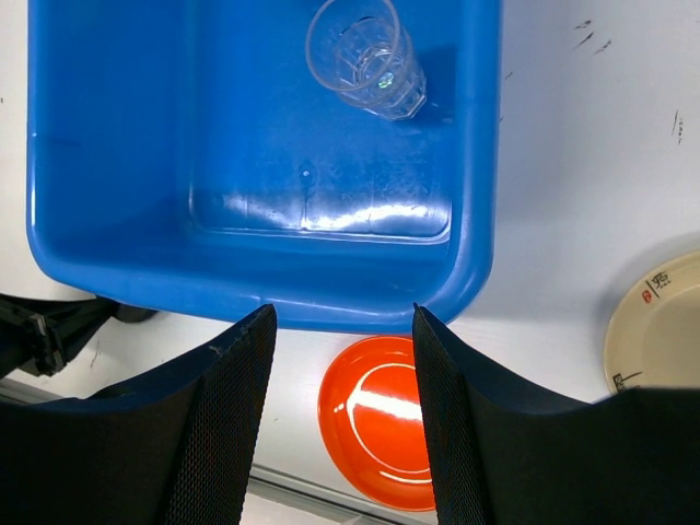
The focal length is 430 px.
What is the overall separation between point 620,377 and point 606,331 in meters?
0.033

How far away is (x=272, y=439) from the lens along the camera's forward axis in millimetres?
438

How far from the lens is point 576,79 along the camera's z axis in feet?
1.022

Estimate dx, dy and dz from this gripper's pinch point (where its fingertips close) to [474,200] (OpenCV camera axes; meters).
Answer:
(0.061, -0.047, 0.059)

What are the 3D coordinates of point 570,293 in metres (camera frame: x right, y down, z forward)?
(0.157, 0.026, 0.318)

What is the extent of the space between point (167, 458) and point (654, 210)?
33.3cm

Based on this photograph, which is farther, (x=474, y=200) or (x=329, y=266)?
(x=329, y=266)

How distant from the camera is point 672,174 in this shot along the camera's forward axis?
29.0 cm

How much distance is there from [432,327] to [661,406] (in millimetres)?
86

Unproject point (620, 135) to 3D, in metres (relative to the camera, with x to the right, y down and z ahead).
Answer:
(0.185, -0.088, 0.301)

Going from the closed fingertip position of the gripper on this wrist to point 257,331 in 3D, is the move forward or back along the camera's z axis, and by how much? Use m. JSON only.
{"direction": "back", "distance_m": 0.026}

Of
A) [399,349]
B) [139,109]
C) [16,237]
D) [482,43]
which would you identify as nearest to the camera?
[482,43]

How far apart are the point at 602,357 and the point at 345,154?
26.4 cm

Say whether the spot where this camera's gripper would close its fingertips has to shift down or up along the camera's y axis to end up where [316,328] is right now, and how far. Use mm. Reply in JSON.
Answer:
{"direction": "down", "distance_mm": 20}

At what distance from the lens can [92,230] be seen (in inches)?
15.08

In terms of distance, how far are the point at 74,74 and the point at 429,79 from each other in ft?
0.987

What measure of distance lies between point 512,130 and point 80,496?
13.52 inches

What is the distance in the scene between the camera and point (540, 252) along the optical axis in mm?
326

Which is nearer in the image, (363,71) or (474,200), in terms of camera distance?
(474,200)

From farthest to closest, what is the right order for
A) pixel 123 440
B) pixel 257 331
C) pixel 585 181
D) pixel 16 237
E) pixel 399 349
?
pixel 16 237, pixel 399 349, pixel 585 181, pixel 257 331, pixel 123 440

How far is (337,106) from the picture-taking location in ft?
1.280

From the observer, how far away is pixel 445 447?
91 mm

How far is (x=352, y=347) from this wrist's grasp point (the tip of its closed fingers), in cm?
24.0

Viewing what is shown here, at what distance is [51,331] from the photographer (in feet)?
1.426

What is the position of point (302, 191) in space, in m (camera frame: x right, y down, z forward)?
(-0.054, -0.064, 0.409)

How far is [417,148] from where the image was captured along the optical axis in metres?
0.360

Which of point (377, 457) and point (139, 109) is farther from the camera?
point (139, 109)
